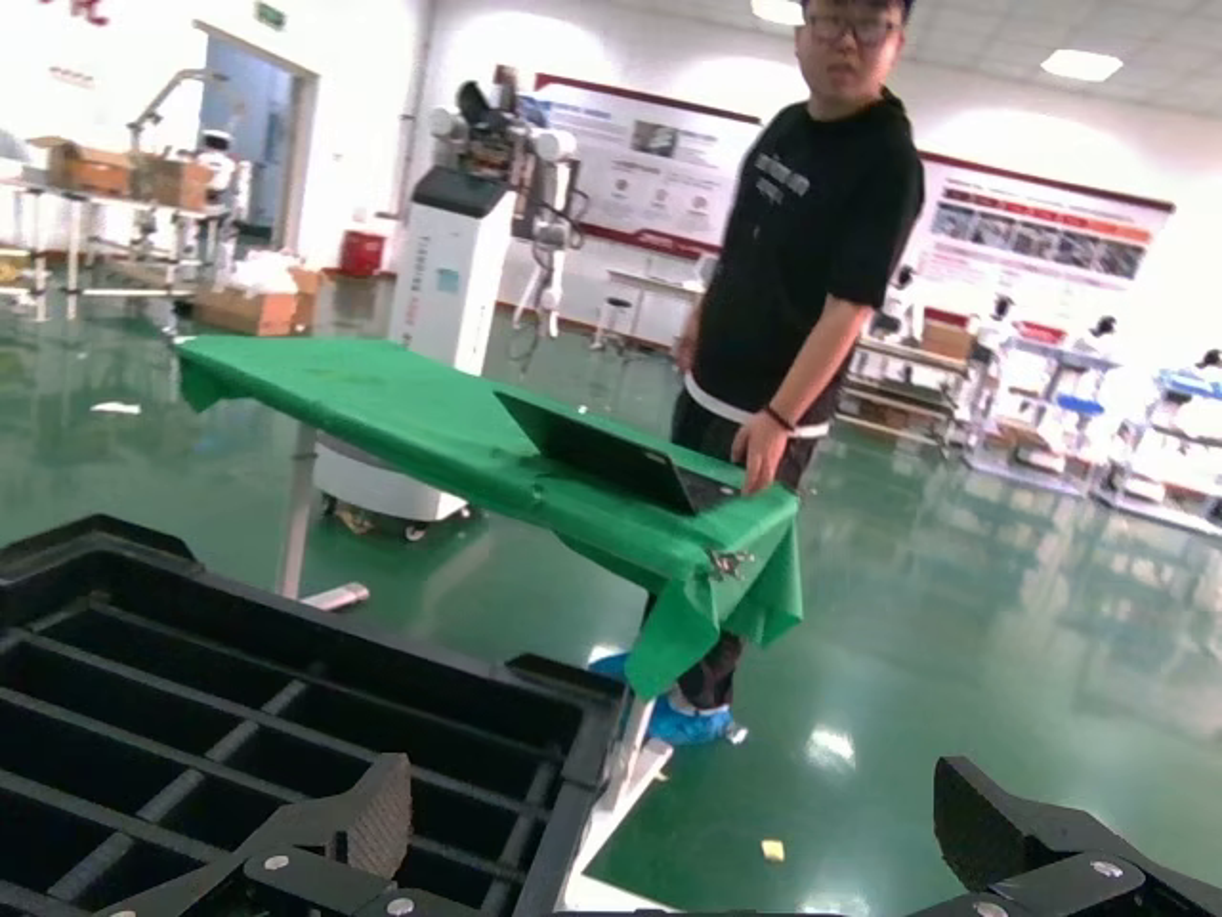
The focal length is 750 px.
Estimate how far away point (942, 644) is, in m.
2.705
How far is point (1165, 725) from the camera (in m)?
2.499
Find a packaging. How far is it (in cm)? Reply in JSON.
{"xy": [86, 170], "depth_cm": 382.5}
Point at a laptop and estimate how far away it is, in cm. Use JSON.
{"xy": [638, 469], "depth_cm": 112.0}
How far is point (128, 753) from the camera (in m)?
0.325
